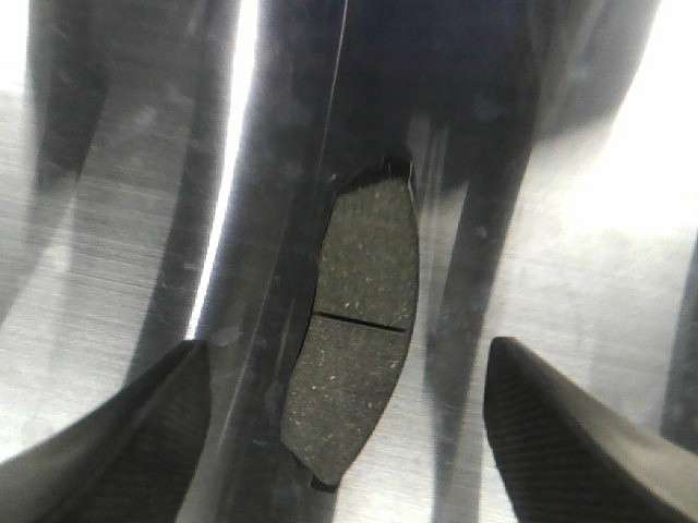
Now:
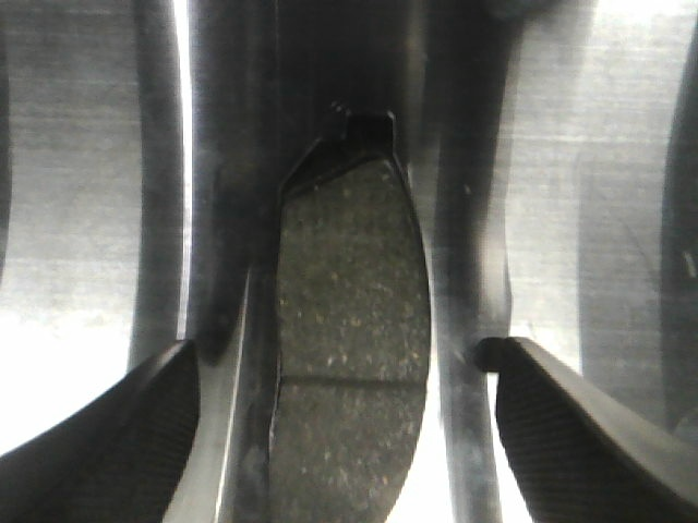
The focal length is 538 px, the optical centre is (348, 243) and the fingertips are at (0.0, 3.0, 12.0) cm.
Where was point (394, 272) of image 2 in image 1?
[398, 249]
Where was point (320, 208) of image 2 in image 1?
[359, 201]
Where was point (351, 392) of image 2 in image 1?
[357, 330]
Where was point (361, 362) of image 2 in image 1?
[367, 309]
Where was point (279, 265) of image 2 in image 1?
[327, 233]
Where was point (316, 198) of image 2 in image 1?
[358, 195]
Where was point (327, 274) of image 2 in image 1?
[356, 244]
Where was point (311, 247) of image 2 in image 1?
[349, 225]
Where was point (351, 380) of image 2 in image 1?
[358, 321]
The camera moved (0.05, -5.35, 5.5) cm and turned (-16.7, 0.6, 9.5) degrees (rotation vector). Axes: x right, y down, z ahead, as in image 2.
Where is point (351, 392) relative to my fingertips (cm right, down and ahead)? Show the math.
Match in image 1: (357, 330)
Lens distortion: small
Corrected for the turn = (357, 330) rotated by (16.7, -0.6, -9.5) degrees = (352, 171)
Parallax in y = 171 - 392 = -221 px
Pixels from centre = 171 - 243 = -72 px
Depth = (focal length * move down - pixels from centre * move ahead) / parallax = (538 * (-5.35) - (-72) * 5.5) / (-221) = (-2878.3 - (-396)) / (-221) = -2482.3 / (-221) = 11.2 cm
Right of the camera = (x - centre x) * depth / focal length = (351 - 348) * 11.2 / 538 = 0.1 cm
Down from the camera = (y - centre y) * depth / focal length = (392 - 243) * 11.2 / 538 = 3.1 cm
Offset = (right, down, depth) - fingertips = (0.1, 3.1, 11.2) - (0.0, 3.0, 12.0) = (0.1, 0.1, -0.8) cm
Would closing now pinch that exact spot? yes
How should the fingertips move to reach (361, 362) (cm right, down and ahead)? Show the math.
Match in image 1: (367, 309)
Lens distortion: small
Corrected for the turn = (367, 309) rotated by (16.7, -0.6, -9.5) degrees = (359, 148)
Parallax in y = 148 - 362 = -214 px
Pixels from centre = 148 - 243 = -95 px
Depth = (focal length * move down - pixels from centre * move ahead) / parallax = (538 * (-5.35) - (-95) * 5.5) / (-214) = (-2878.3 - (-522.5)) / (-214) = -2355.8 / (-214) = 11.0 cm
Right of the camera = (x - centre x) * depth / focal length = (361 - 348) * 11.0 / 538 = 0.3 cm
Down from the camera = (y - centre y) * depth / focal length = (362 - 243) * 11.0 / 538 = 2.4 cm
Offset = (right, down, depth) - fingertips = (0.3, 2.4, 11.0) - (0.0, 3.0, 12.0) = (0.3, -0.6, -1.0) cm
Would closing now pinch that exact spot? yes
